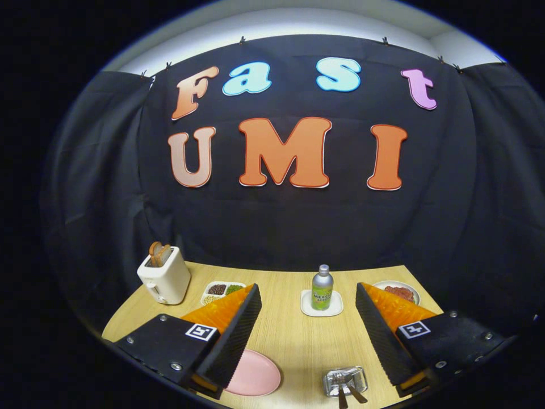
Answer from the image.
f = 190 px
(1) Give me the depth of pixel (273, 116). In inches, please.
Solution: I'd say 26.9 inches.
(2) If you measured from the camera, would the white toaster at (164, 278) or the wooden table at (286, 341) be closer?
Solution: The wooden table is closer to the camera.
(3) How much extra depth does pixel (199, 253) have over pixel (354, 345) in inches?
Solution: That's about 25.3 inches.
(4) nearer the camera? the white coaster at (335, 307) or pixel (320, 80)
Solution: The white coaster at (335, 307) is closer to the camera.
